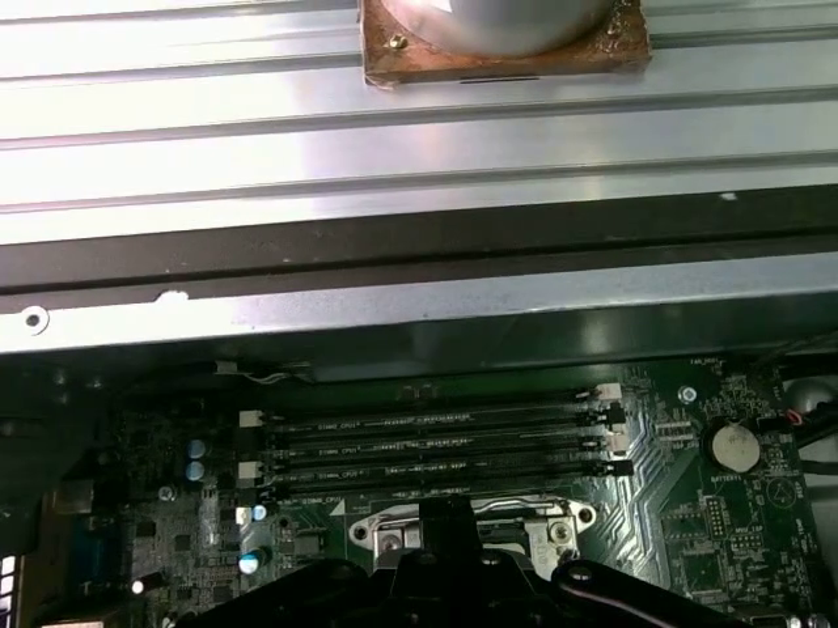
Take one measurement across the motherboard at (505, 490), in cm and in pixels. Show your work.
True size ≈ 28.8 cm
Endpoints: (130, 497), (804, 486)
Apparent size = sqrt((804 - 130)^2 + (497 - 486)^2) = 674 px
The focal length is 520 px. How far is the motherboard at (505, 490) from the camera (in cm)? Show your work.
Distance from the camera = focal length * true size / apparent size = 520 * 28.8 / 674 = 22.2 cm
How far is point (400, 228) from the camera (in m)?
0.09
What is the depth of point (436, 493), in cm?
21.8
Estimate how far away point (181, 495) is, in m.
0.22
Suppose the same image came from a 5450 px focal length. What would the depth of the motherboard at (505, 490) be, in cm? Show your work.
Distance from the camera = focal length * true size / apparent size = 5450 * 28.8 / 674 = 232.9 cm
